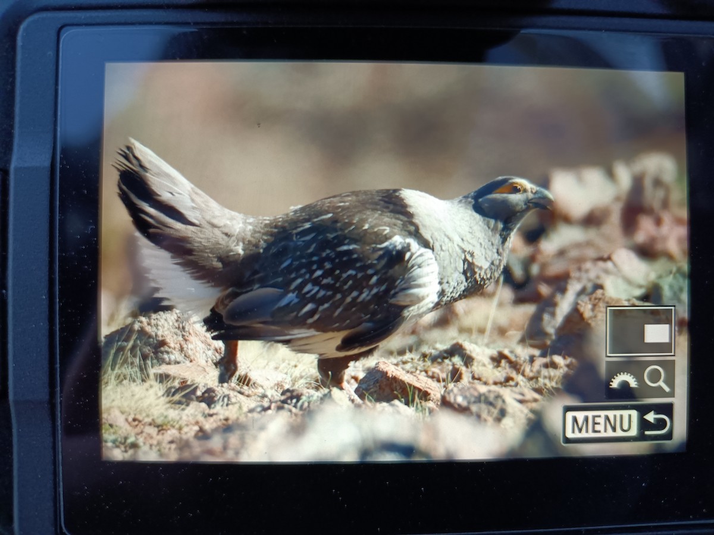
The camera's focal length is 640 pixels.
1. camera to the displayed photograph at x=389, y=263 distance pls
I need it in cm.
7.0cm.
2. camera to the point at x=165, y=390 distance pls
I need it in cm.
7.1cm.
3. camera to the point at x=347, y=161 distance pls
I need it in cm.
6.9cm.
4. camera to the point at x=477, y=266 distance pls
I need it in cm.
7.2cm.
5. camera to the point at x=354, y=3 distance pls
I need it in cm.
7.0cm.
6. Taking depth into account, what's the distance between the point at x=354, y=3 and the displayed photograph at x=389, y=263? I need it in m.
0.028m.
